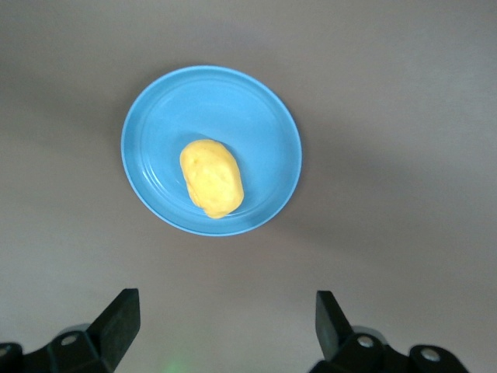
- Measured side to side, is the yellow potato at 211,172 larger than 9 centimetres? Yes or no?
- no
- Ignore everything else; how wide is the plate at 216,102? Reply in plain English.
- It's about 19.6 centimetres across.
- The yellow potato at 211,172 — how long is it? Reply in plain English.
- It measures roughly 8.4 centimetres.
- Estimate the camera's range to the plate at 216,102. Reply in plain English.
- It's roughly 31.8 centimetres from the lens.
